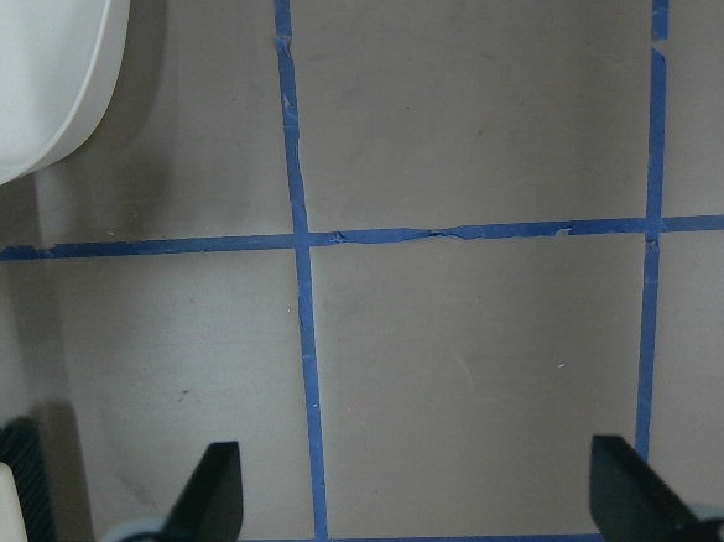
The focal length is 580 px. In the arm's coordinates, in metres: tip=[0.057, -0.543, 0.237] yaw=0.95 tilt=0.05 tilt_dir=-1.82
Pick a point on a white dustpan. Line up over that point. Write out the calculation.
White dustpan: pixel (48, 6)
Spot straight below the gripper: (401, 283)
Gap right in the picture ≈ -0.226 m
Gap up in the picture ≈ 0.190 m
Picture right, in the arm's axes = (cos(yaw), sin(yaw)) = (cos(0.95), sin(0.95)) = (0.582, 0.813)
Picture up, in the arm's axes = (-sin(yaw), cos(yaw)) = (-0.813, 0.582)
Move = gap right × picture right + gap up × picture up = -0.226 × (0.582, 0.813) + 0.190 × (-0.813, 0.582) = (-0.286, -0.073) m
New position = tip + move = (0.057, -0.543) + (-0.286, -0.073) = (-0.229, -0.616) m
Length of the move = √((-0.286)² + (-0.073)²) = 0.295 m
Already lined up (within 0.02 m)? 0.295 ≥ 0.02, so no
